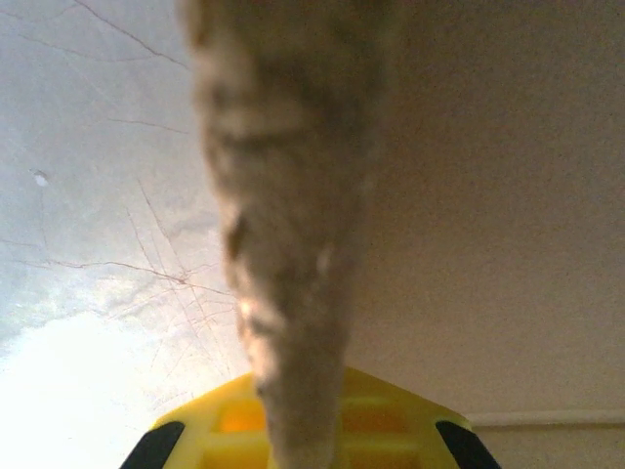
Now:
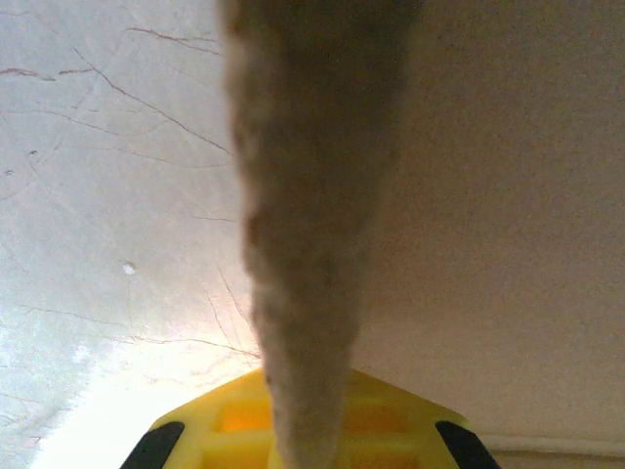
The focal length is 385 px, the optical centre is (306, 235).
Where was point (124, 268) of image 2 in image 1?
[36, 178]
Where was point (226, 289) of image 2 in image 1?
[146, 204]
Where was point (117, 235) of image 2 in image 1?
[27, 140]
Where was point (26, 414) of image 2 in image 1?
out of view
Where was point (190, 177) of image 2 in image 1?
[104, 72]
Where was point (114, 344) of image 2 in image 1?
[28, 269]
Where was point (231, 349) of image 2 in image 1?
[154, 273]
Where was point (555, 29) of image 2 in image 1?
out of view
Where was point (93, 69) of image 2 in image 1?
out of view
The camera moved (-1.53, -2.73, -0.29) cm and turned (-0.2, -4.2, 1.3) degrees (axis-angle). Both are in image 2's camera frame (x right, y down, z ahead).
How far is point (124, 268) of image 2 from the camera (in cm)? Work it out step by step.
In image 1: (36, 178)
Lens distortion: small
With the camera's turn undone = (36, 178) rotated by (0.2, 4.2, -1.3) degrees = (75, 185)
Shift in y = 185 - 268 = -83 px
Pixels from centre = 185 - 235 = -50 px
Depth = (focal length · move down - pixels from centre · move ahead) / shift = (385 · (-2.73) - (-50) · (-0.29)) / (-83) = (-1051.05 - 14.5) / (-83) = -1065.55 / (-83) = 12.8 cm
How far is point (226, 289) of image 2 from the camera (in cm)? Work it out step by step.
In image 1: (146, 204)
Lens distortion: small
With the camera's turn undone = (146, 204) rotated by (0.2, 4.2, -1.3) degrees = (177, 207)
Shift in y = 207 - 289 = -82 px
Pixels from centre = 207 - 235 = -28 px
Depth = (focal length · move down - pixels from centre · move ahead) / shift = (385 · (-2.73) - (-28) · (-0.29)) / (-82) = (-1051.05 - 8.12) / (-82) = -1059.17 / (-82) = 12.9 cm
